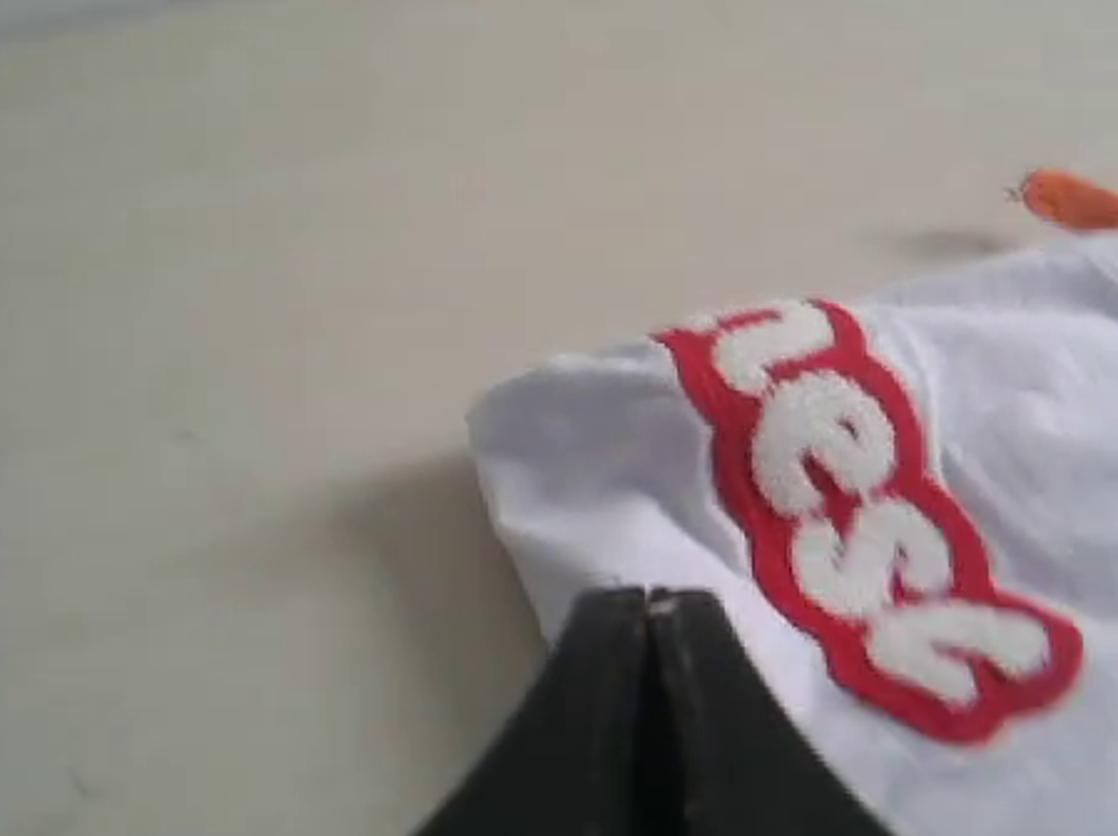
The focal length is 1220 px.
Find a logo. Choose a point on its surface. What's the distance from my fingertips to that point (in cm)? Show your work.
Where the fingertips would meet: pixel (657, 679), depth ≈ 12.0 cm
Logo: pixel (870, 556), depth ≈ 35.3 cm
Forward = object depth − fingertip depth = 35.3 − 12.0 = 23.3 cm
Right of the fingertips ≈ 6.4 cm
Down from the fingertips ≈ 2.7 cm
Total distance = √(forward² + right² + down²) = √(23.3² + 6.4² + 2.7²) = 24.3 cm
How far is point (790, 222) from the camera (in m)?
0.472
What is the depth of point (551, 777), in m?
0.082
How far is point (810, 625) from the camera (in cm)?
33.6
